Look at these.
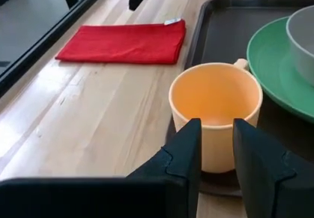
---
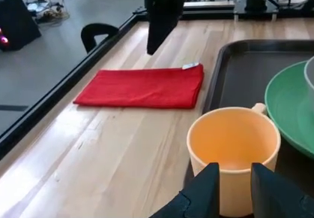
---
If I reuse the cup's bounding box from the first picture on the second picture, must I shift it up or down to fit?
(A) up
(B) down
(B) down
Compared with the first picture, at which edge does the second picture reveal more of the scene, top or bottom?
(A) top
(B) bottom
(A) top
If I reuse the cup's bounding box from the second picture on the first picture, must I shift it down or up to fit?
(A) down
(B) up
(B) up
